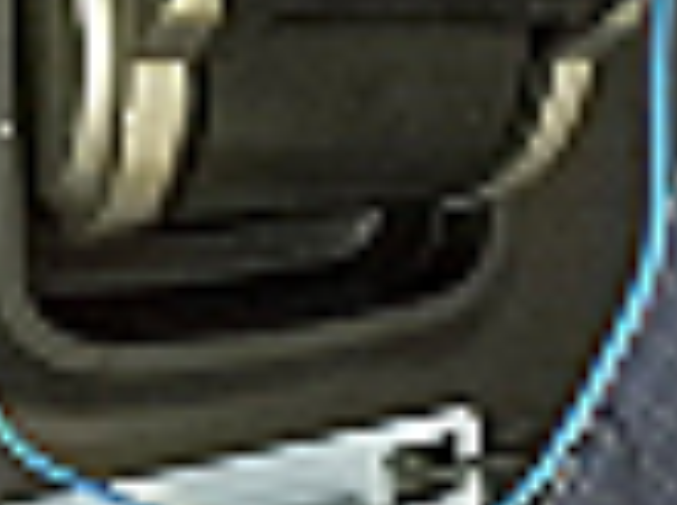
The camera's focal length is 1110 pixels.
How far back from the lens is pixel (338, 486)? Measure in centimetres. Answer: 44.6 cm
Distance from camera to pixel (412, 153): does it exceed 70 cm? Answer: no
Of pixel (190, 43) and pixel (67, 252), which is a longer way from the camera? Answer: pixel (67, 252)
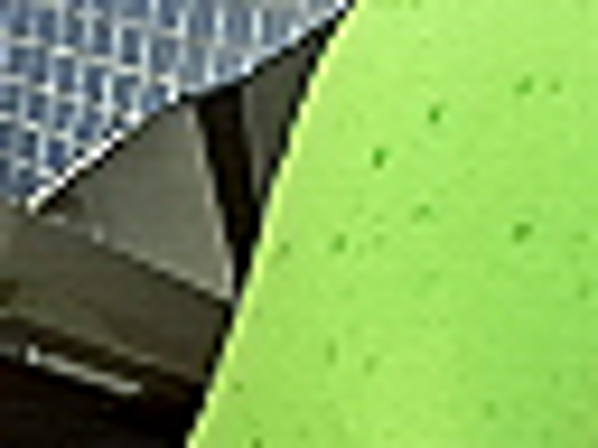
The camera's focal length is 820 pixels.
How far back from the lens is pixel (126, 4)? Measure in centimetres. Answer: 101.2 cm
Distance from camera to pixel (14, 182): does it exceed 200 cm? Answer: no
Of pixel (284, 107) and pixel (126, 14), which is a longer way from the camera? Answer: pixel (126, 14)
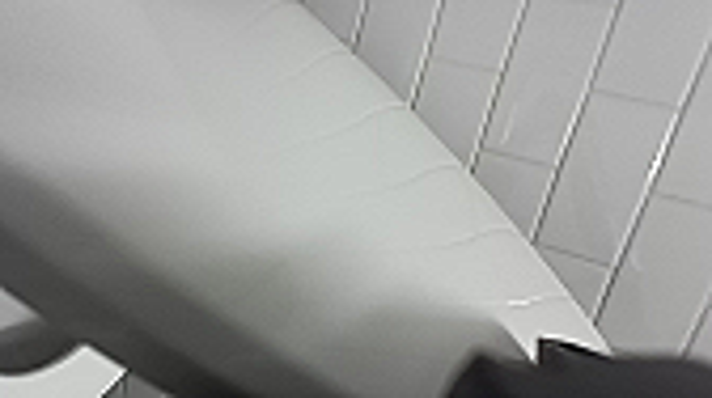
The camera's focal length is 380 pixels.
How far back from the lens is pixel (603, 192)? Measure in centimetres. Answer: 32.9 cm
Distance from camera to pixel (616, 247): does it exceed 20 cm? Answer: yes
